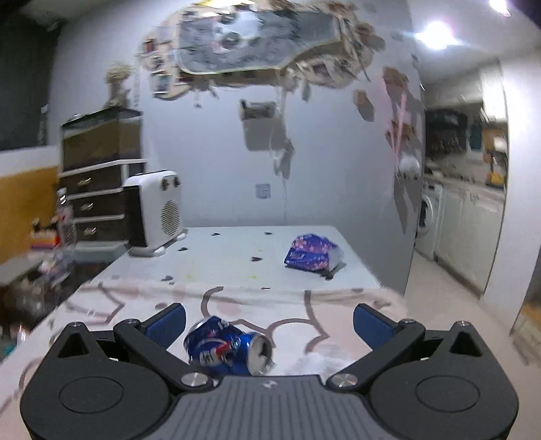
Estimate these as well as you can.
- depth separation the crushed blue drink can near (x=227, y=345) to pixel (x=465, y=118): 181 cm
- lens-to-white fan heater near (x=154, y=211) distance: 68 cm
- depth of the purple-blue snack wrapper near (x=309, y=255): 58 cm
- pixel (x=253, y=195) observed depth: 98 cm
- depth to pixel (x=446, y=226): 209 cm
